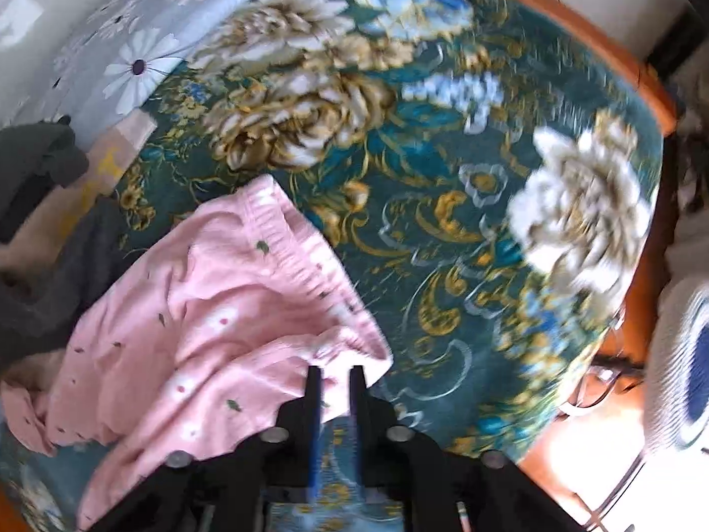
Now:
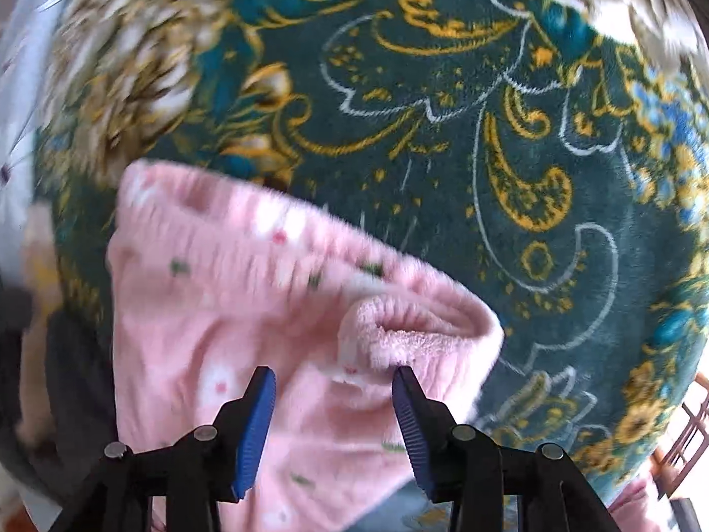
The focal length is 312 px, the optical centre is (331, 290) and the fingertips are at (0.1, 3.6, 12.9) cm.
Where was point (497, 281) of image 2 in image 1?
[399, 345]
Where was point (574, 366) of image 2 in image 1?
[422, 412]
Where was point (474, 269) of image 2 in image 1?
[391, 333]
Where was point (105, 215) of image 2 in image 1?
[202, 173]
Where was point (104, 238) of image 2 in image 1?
[190, 186]
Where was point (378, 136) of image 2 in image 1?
[386, 254]
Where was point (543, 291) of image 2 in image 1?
[419, 362]
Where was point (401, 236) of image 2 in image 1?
[369, 300]
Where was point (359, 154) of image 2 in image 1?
[372, 256]
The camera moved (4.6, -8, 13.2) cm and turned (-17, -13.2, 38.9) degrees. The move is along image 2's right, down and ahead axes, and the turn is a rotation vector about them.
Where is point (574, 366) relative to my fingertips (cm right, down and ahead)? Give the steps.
Match in image 1: (422, 412)
Lens distortion: too large to triangulate
Depth ≈ 15.8 cm
Right of the camera ≈ 16.4 cm
Down from the camera ≈ 5.2 cm
From the fingertips = (right, down, depth) - fingertips = (16.4, 5.2, 15.8) - (0.1, 3.6, 12.9) = (16.3, 1.6, 2.9) cm
If I closed now, would that point be between the fingertips? no
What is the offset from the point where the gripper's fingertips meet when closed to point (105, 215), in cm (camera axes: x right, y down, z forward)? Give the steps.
Match in image 1: (202, 173)
Lens distortion: too large to triangulate
Depth ≈ 21.6 cm
Right of the camera ≈ -19.9 cm
Down from the camera ≈ -6.6 cm
From the fingertips = (right, down, depth) - fingertips = (-19.9, -6.6, 21.6) - (0.1, 3.6, 12.9) = (-20.0, -10.2, 8.7) cm
If I closed now, would that point be between the fingertips? no
